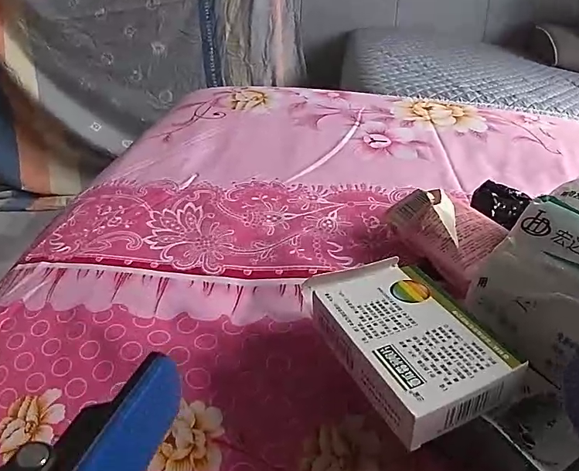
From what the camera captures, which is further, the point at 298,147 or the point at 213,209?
the point at 298,147

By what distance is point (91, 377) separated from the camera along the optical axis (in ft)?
0.846

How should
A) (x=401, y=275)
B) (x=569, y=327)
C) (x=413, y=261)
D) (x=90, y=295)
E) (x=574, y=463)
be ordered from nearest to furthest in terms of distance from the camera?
(x=574, y=463) → (x=569, y=327) → (x=401, y=275) → (x=90, y=295) → (x=413, y=261)

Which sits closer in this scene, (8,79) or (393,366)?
(393,366)

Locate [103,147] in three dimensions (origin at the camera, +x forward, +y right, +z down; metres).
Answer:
(1.561, -0.659, -0.297)

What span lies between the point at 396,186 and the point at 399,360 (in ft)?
0.879

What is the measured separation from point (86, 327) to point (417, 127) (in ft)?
1.488

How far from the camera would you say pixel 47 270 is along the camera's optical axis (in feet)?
1.119

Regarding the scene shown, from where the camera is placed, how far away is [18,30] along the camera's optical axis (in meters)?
1.356

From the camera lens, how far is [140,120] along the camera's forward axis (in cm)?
153.1

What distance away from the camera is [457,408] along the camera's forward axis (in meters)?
0.184

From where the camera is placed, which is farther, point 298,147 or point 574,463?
point 298,147

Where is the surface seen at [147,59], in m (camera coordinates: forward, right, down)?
(1.423, -0.479, -0.557)

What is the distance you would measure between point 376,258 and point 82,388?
0.751 ft

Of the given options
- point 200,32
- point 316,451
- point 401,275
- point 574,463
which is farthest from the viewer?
point 200,32

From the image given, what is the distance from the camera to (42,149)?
62.00 inches

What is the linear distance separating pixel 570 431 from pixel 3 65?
5.981ft

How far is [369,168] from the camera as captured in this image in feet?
1.565

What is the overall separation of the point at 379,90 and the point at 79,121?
1.050m

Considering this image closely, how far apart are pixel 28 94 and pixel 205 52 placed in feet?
2.208

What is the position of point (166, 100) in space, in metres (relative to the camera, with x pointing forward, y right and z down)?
(1.497, -0.418, -0.438)

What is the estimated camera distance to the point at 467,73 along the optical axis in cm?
132.1

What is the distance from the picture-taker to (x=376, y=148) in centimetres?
52.1
